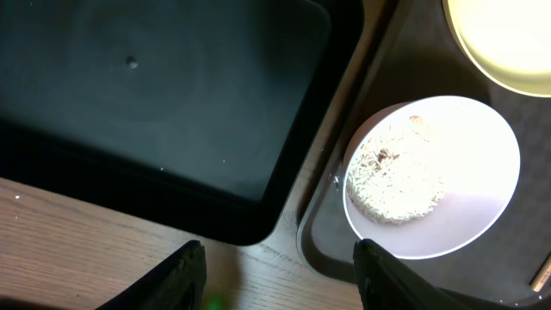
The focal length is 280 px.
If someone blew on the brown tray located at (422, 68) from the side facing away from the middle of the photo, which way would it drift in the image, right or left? left
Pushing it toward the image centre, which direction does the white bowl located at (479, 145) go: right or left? left
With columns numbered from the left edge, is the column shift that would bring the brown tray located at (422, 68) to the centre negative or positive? negative
